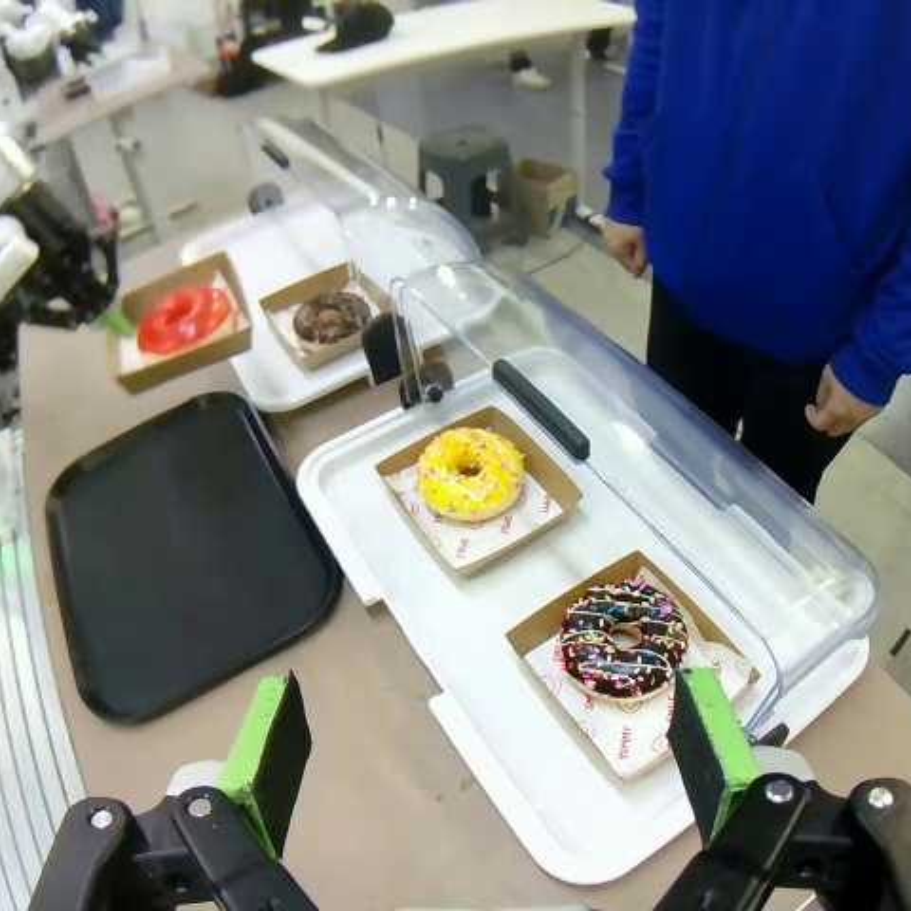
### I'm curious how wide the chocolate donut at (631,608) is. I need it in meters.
Approximately 0.094 meters

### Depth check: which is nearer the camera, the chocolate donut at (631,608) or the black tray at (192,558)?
The chocolate donut

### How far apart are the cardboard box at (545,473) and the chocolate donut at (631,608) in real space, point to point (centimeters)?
Approximately 16.2 centimeters

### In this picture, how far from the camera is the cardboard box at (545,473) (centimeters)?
Approximately 60.4 centimeters

